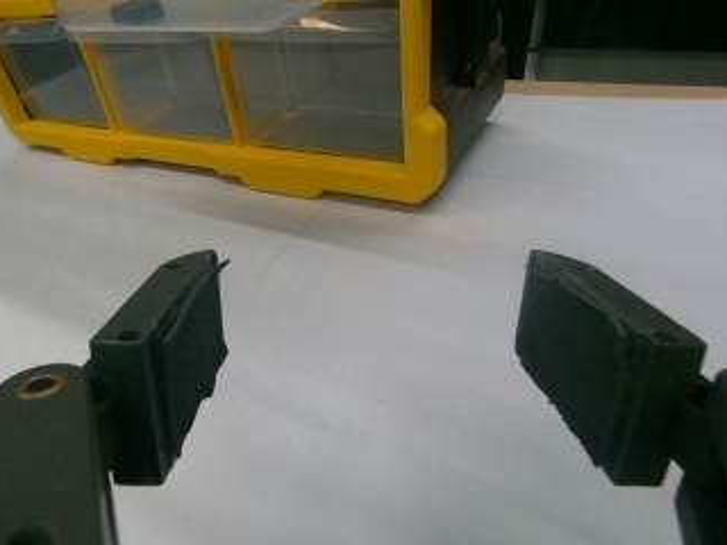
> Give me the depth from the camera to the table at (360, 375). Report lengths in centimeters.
The depth of the table at (360, 375) is 19.2 cm.
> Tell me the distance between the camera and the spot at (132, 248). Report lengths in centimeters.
Relative to the camera, the spot at (132, 248) sits at a depth of 27.6 cm.
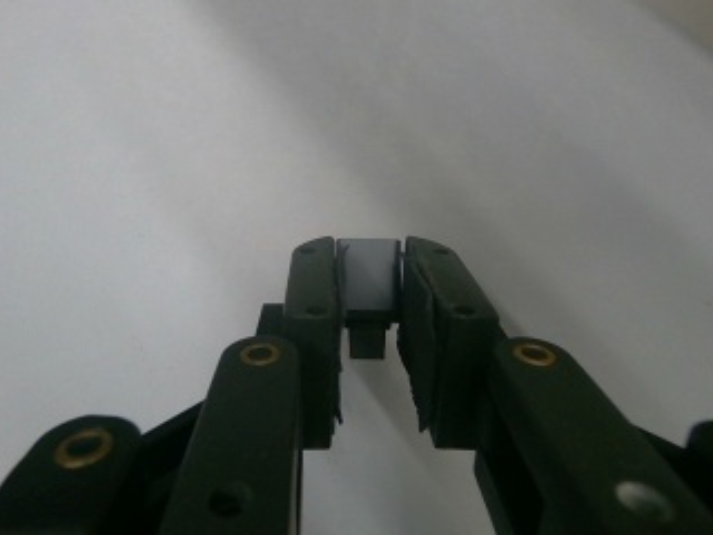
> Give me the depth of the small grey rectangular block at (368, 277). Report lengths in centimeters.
The depth of the small grey rectangular block at (368, 277) is 11.1 cm.
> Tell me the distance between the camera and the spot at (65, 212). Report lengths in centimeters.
Relative to the camera, the spot at (65, 212) sits at a depth of 14.5 cm.
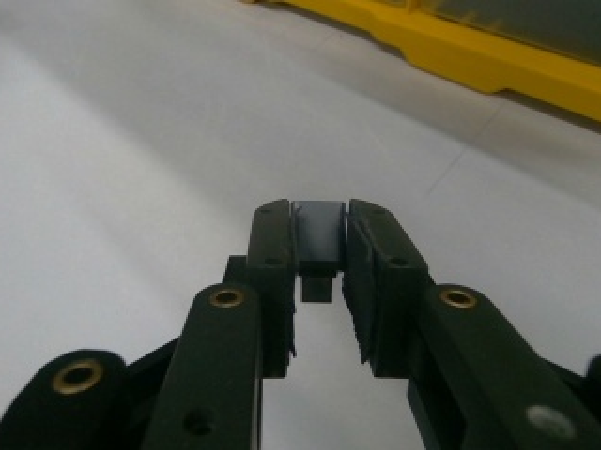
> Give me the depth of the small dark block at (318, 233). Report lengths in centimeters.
The depth of the small dark block at (318, 233) is 11.5 cm.
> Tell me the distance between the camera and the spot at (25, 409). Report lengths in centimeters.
Relative to the camera, the spot at (25, 409) sits at a depth of 5.0 cm.
